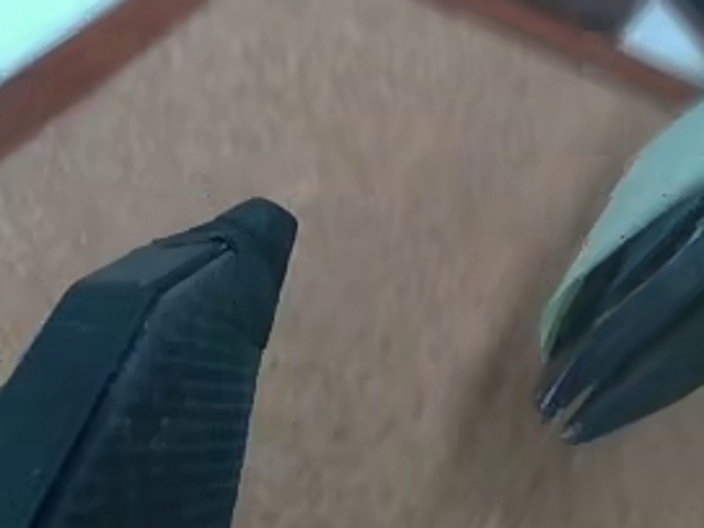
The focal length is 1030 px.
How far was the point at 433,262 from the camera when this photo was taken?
0.823 ft

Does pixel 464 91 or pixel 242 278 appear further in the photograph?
pixel 464 91

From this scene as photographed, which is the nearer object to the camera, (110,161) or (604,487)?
(604,487)

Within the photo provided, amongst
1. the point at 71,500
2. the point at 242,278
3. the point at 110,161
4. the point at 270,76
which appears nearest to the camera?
the point at 71,500

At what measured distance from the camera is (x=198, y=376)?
0.274 ft

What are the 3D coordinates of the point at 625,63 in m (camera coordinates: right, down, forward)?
(0.087, -0.064, 0.315)

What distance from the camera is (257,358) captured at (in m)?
0.100

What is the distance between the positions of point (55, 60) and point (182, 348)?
221 mm

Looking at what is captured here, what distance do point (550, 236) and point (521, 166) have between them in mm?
26

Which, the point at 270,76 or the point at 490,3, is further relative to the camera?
the point at 490,3

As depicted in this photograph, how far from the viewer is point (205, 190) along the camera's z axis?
0.849ft

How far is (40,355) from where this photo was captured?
0.074 m

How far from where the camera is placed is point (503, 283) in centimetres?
24.9

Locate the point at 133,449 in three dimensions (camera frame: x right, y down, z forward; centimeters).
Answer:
(-1.4, 1.2, 7.2)

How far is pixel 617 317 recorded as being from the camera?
0.510ft

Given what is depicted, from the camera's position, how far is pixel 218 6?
0.309 m

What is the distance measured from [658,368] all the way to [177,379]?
0.099 meters

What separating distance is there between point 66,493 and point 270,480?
0.146 m

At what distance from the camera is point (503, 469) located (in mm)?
215

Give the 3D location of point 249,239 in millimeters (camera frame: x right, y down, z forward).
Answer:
(-9, -3, 98)

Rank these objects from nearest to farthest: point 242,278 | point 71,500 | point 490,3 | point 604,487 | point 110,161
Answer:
point 71,500 < point 242,278 < point 604,487 < point 110,161 < point 490,3

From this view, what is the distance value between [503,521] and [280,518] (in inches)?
1.71

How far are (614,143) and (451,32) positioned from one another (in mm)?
65
